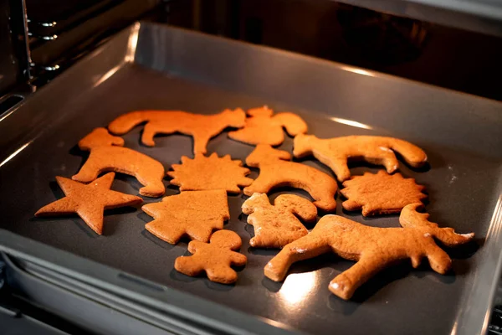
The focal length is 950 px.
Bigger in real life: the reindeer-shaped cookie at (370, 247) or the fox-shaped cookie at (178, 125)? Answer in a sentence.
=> Comparing the real dimensions of the reindeer-shaped cookie at (370, 247) and the fox-shaped cookie at (178, 125), the bigger is the reindeer-shaped cookie.
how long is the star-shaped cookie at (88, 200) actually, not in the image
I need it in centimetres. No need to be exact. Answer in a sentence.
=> The true length of the star-shaped cookie at (88, 200), not its pixel size, is 8 centimeters.
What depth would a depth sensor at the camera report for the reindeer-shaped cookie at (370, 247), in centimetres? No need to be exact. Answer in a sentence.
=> The depth of the reindeer-shaped cookie at (370, 247) is 70 centimeters.
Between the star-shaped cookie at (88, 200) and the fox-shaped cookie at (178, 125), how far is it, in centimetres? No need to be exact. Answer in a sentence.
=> As the crow flies, the fox-shaped cookie at (178, 125) to the star-shaped cookie at (88, 200) is 13 centimeters.
